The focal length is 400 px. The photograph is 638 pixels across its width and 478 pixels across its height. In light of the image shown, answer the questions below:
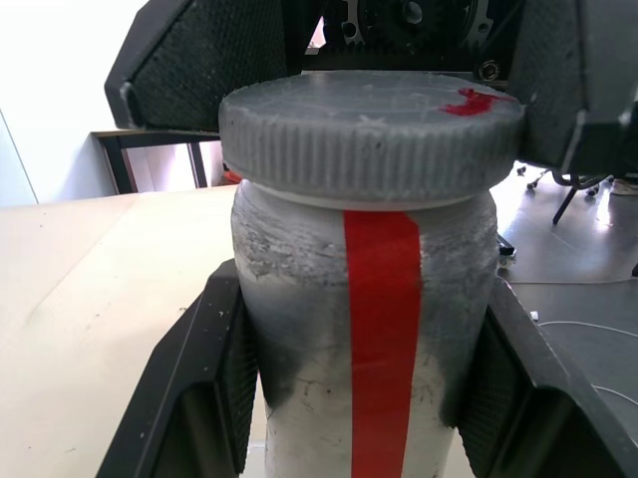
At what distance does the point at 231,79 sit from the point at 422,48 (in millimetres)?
68

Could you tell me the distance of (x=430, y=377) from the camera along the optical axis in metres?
0.064

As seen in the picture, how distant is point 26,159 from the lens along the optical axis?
33.31 inches

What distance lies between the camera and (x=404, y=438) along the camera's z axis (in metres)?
0.071

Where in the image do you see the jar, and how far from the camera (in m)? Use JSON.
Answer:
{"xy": [364, 339], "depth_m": 0.059}

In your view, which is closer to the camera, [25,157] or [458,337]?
[458,337]

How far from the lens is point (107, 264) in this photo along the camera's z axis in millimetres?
425

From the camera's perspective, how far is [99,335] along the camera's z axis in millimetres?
311

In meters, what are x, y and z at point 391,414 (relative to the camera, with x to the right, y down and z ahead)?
(0.013, 0.030, 0.067)

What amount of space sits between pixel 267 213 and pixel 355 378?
1.18 inches

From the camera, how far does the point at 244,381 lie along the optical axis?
7.1 cm

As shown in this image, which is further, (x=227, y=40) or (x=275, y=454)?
(x=275, y=454)

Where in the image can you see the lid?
[371, 134]

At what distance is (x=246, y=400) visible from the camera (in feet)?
0.241

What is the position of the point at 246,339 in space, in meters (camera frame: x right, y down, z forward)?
(-0.013, 0.018, 0.073)

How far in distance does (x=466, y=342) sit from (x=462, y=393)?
1.5 cm

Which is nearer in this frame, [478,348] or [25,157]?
[478,348]

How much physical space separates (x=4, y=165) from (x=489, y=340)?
1.009 m

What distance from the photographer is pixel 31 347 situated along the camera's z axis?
0.304 meters
